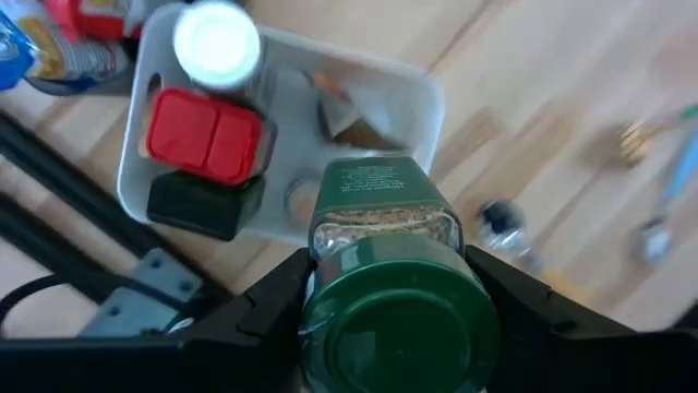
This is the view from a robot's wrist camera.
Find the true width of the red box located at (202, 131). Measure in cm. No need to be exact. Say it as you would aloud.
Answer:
seven centimetres
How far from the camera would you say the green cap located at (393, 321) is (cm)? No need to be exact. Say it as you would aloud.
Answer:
seven centimetres
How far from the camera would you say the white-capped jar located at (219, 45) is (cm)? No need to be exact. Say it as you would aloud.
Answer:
nineteen centimetres
